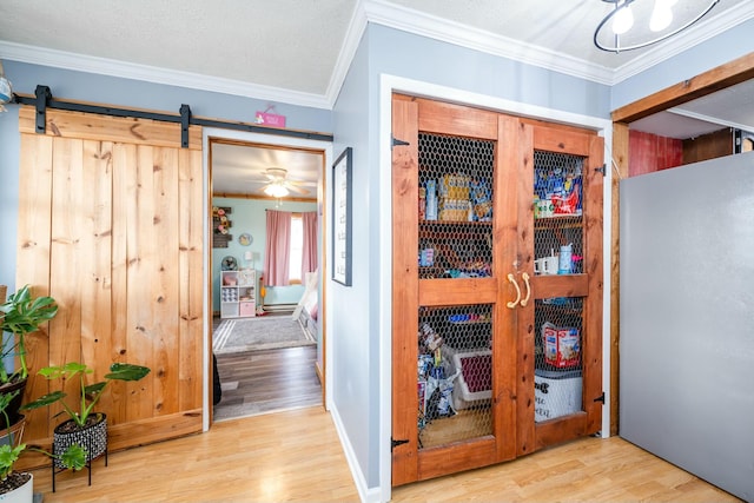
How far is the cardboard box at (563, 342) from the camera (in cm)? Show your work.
Edge pixels: (560, 327), (560, 368)
Real span ≈ 27.1 cm
Span in the image = 368 - 327 = 41 px
Focal length ≈ 300 px
Distance = focal length * real span / span in the image = 300 * 27.1 / 41 = 198.3 cm
